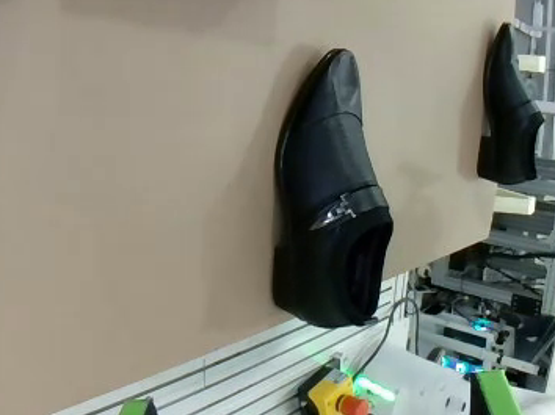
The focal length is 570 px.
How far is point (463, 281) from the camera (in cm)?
291.5
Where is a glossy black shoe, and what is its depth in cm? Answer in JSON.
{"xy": [334, 210], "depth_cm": 50.9}
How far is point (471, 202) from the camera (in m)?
0.959
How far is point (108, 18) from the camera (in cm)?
36.4
